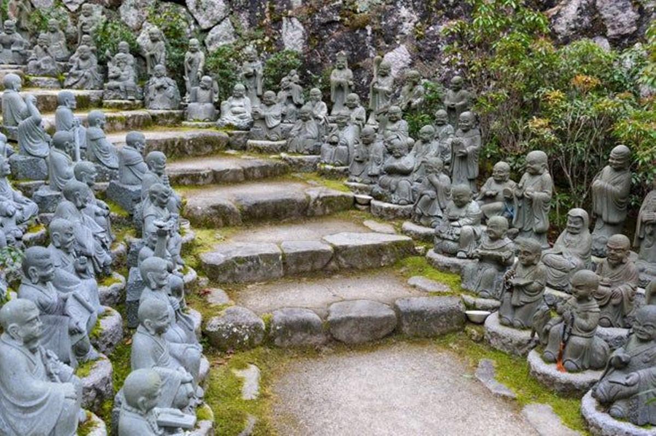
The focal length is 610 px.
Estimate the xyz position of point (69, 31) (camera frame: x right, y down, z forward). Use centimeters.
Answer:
(-781, -563, 1848)

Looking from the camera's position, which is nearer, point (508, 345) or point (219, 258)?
point (508, 345)

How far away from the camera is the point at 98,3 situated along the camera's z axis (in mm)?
18906

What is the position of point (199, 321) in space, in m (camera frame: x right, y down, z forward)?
(-1.46, 1.18, 6.95)

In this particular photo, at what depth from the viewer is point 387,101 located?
1441cm

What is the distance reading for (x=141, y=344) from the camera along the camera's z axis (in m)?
4.81

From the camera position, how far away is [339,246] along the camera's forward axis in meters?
9.23

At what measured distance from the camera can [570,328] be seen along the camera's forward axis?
251 inches

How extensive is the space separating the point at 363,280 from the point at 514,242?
2.23 metres

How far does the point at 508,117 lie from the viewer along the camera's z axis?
37.7 feet

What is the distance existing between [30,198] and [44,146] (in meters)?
0.94

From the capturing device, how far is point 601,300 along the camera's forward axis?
693 cm

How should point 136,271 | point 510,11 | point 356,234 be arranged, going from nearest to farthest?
point 136,271
point 356,234
point 510,11

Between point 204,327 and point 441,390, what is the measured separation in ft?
9.14

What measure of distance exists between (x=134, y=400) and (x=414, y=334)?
454 cm

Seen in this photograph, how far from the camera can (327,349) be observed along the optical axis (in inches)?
297

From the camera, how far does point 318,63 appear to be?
57.1 ft

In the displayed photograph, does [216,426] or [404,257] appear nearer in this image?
[216,426]

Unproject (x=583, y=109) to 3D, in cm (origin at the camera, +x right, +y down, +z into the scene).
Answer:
(427, -183, 1023)

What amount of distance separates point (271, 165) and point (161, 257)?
664 cm

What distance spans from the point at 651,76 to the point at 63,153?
7.44 meters

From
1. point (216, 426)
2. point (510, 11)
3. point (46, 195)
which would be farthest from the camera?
point (510, 11)

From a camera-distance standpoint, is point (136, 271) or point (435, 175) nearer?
point (136, 271)
